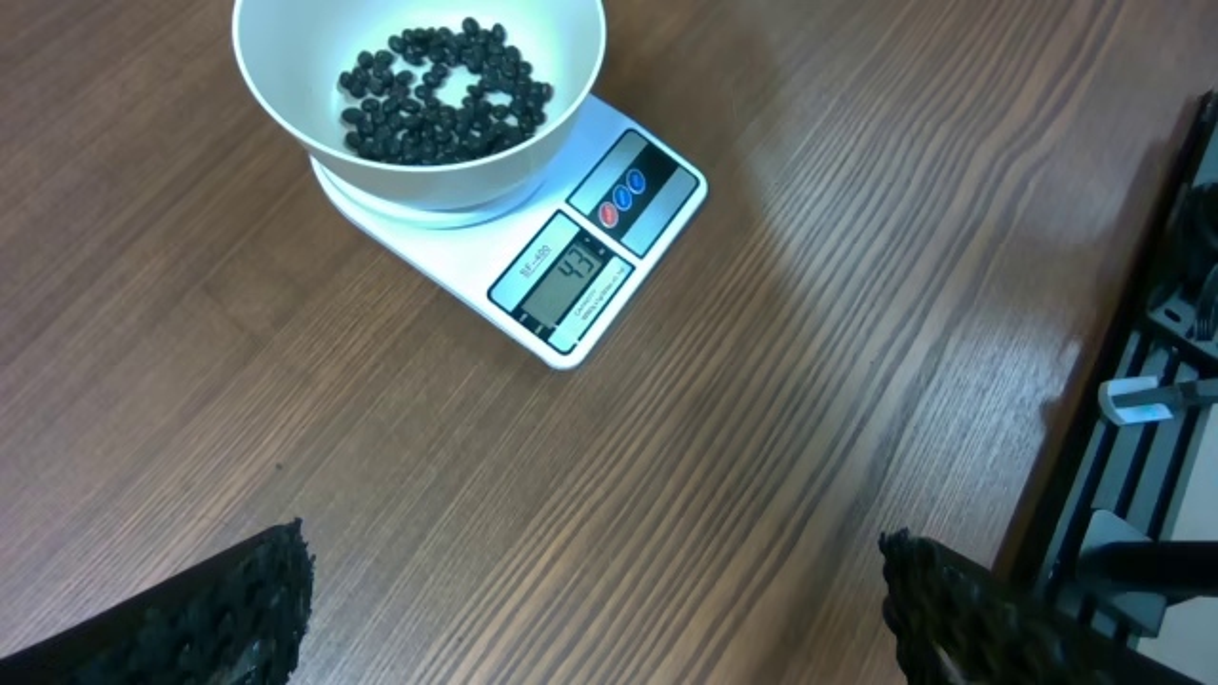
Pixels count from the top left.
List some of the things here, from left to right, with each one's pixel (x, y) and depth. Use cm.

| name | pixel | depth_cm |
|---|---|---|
| white bowl | [290, 54] | 29.9 |
| white kitchen scale | [552, 263] | 34.0 |

